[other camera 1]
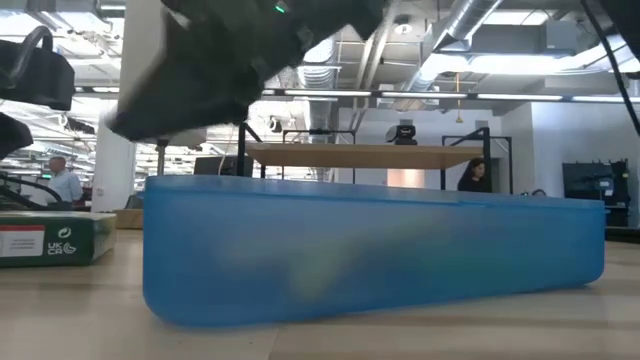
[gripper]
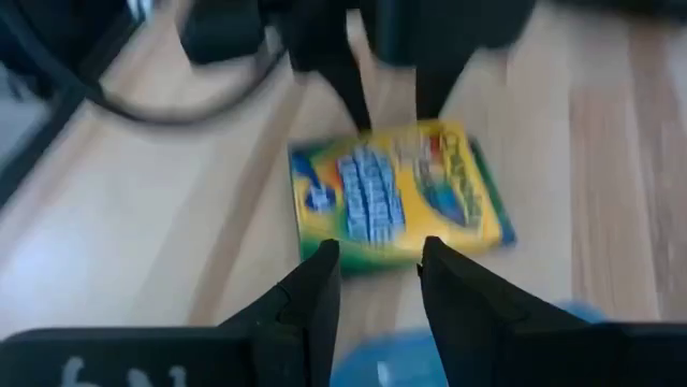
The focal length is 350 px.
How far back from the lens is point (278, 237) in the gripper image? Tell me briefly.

Approximately 19.9 cm.

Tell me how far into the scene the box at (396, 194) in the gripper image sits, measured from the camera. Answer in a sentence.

The box at (396, 194) in the gripper image sits about 16.6 cm away.

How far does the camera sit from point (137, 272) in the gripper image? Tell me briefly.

Roughly 18.8 cm from the viewpoint.

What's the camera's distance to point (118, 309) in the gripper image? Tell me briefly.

17.9 cm from the camera.

